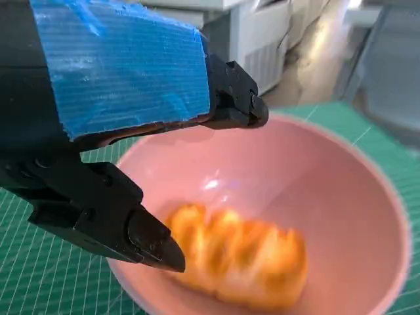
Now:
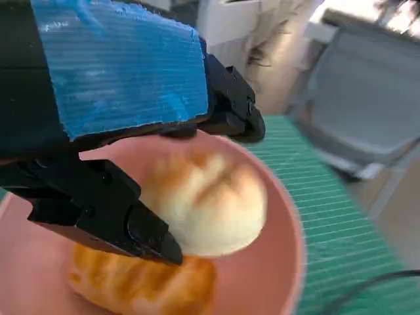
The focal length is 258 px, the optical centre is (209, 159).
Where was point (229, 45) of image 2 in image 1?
[264, 51]
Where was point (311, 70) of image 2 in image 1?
[357, 57]
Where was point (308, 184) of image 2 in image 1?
[381, 163]
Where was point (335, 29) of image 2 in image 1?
[380, 8]
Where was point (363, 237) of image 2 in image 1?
out of view
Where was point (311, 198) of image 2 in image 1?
[388, 176]
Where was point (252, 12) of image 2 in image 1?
[283, 15]
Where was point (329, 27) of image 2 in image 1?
[372, 8]
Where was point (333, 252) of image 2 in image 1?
out of view
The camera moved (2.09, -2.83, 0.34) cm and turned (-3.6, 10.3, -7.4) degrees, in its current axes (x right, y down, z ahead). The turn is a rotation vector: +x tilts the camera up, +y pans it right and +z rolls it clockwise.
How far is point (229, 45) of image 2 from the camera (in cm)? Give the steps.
In image 1: (264, 51)
Lens distortion: small
Without the rotation = (264, 51) rotated by (3.6, -10.3, 7.4) degrees = (232, 40)
Disparity in y = 40 - 45 = -5 px, too small to triangulate
Depth ≈ 134.6 cm
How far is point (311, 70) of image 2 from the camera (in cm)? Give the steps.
In image 1: (357, 57)
Lens distortion: small
Without the rotation = (357, 57) rotated by (3.6, -10.3, 7.4) degrees = (315, 63)
Disparity in y = 63 - 70 = -7 px, too small to triangulate
Depth ≈ 96.3 cm
